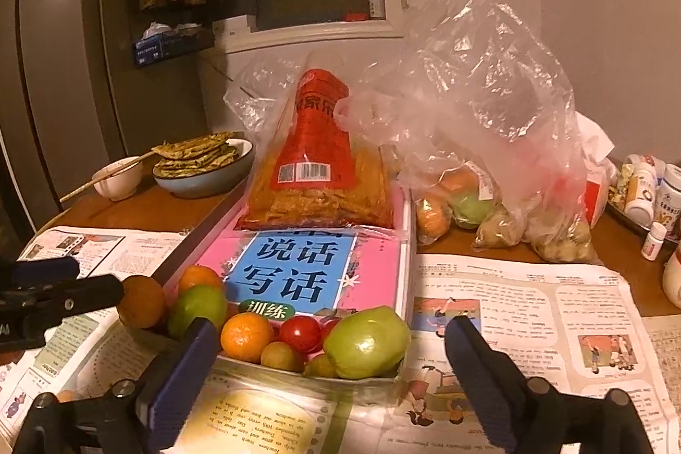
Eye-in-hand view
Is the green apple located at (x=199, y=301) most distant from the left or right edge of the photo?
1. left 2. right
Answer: 2.
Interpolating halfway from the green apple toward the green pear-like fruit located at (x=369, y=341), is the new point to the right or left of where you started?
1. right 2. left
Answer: 1.
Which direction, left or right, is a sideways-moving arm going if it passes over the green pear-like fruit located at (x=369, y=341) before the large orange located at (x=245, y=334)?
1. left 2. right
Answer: 1.
